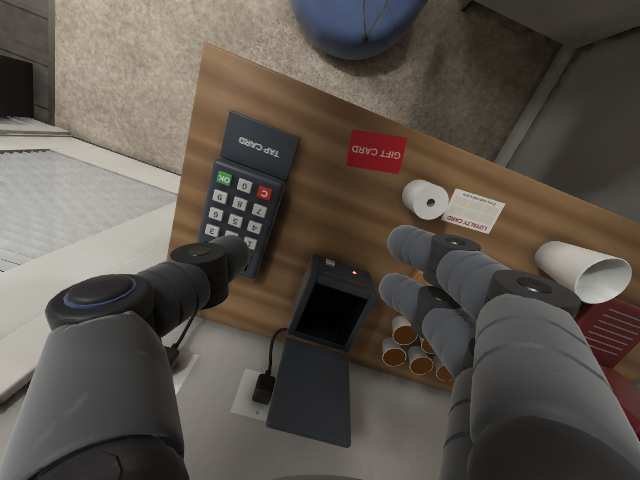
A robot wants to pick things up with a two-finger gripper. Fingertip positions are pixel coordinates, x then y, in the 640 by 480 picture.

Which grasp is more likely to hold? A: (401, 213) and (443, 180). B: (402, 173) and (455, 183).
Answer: A

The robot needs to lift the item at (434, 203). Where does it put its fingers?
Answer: [[408, 218], [436, 177]]

